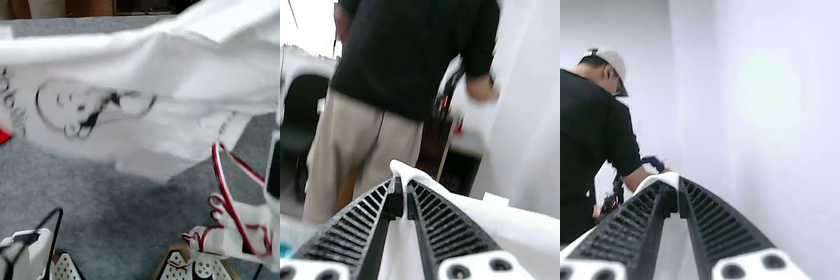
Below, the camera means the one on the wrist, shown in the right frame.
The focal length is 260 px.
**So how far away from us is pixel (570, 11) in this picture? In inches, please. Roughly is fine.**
57 in

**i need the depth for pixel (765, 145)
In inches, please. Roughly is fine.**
32 in

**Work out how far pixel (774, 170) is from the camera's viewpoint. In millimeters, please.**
782 mm

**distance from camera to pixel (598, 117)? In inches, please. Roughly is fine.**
29 in

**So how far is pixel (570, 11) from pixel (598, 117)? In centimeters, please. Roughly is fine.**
108 cm

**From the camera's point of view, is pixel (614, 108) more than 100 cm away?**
no

